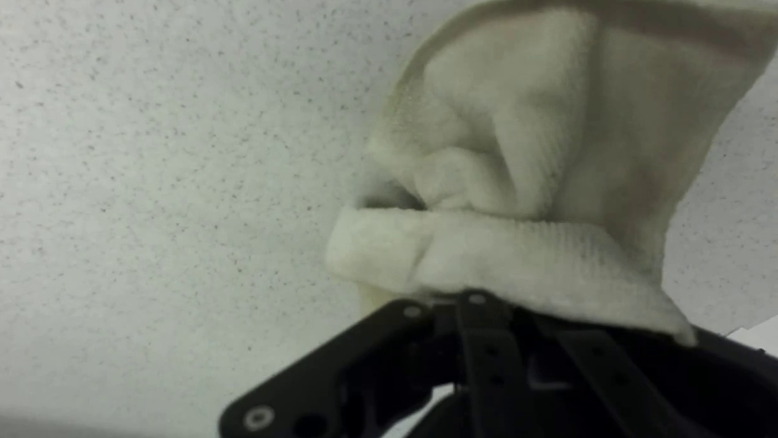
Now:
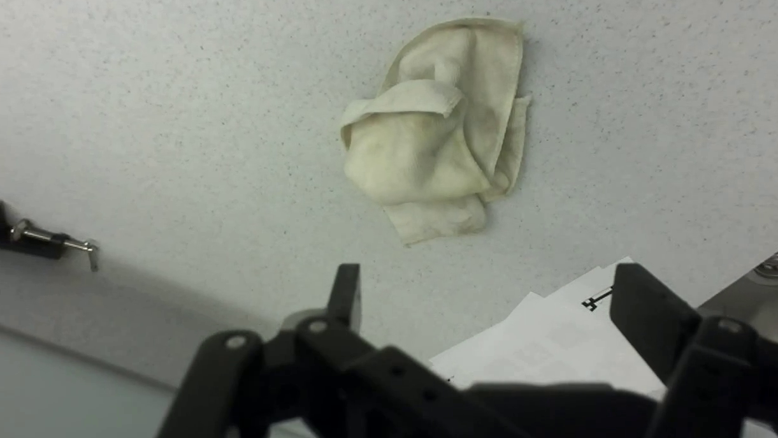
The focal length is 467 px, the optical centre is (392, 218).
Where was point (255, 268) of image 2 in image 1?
[216, 396]
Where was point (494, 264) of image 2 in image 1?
hidden
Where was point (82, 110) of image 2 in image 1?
out of view
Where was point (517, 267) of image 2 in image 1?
hidden
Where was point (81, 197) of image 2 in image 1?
out of view
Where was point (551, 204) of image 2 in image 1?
[677, 255]
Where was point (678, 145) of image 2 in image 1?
out of view
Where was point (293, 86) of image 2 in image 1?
[213, 131]
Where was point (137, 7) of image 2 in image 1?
out of view
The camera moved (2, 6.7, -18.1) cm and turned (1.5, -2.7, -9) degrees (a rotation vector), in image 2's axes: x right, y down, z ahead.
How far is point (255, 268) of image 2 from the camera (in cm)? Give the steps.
In image 1: (216, 396)
Lens distortion: small
With the camera's turn undone = (216, 396) rotated by (-1.5, 2.7, 9) degrees = (213, 379)
Shift in y = 379 - 268 = 111 px
Pixels from centre = 379 - 218 = 161 px
Depth = (focal length × move down - pixels from centre × move ahead) / shift = (467 × 6.7 - 161 × (-18.1)) / 111 = (3128.9 - (-2914.1)) / 111 = 6043 / 111 = 54.4 cm
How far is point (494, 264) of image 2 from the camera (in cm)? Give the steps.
In image 1: hidden, so can't triangulate
Depth ≈ 49.5 cm
